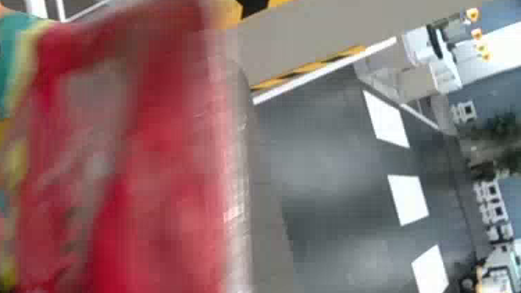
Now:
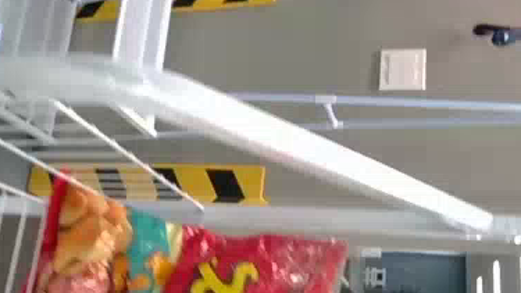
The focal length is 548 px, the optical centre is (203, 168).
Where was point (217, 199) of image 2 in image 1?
[245, 12]
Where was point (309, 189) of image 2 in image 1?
out of view
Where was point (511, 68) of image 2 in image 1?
out of view
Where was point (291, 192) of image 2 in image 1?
out of view
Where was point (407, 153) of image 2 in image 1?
out of view
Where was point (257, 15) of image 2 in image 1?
out of view
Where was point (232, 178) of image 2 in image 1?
out of view
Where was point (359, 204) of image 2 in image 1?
out of view
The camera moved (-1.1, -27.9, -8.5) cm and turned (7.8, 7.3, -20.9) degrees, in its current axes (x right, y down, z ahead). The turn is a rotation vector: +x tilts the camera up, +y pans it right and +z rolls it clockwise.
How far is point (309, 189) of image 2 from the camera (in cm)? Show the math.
Match in image 1: out of view, so can't triangulate
Depth by eye ≈ 148.8 cm
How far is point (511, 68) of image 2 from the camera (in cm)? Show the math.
Match in image 1: out of view, so can't triangulate
Depth by eye ≈ 138.5 cm
